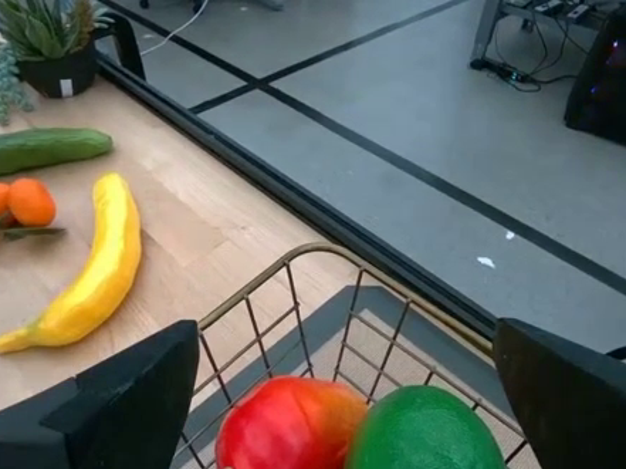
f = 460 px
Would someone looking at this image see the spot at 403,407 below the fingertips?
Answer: Yes.
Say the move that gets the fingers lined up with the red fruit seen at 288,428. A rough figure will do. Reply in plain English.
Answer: About 16 mm left and 86 mm down.
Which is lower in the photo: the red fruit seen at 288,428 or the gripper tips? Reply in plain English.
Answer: In the photo, the red fruit seen at 288,428 appears lower than the gripper tips.
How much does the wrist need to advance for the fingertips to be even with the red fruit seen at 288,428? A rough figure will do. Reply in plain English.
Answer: 68 mm in the pointing direction.
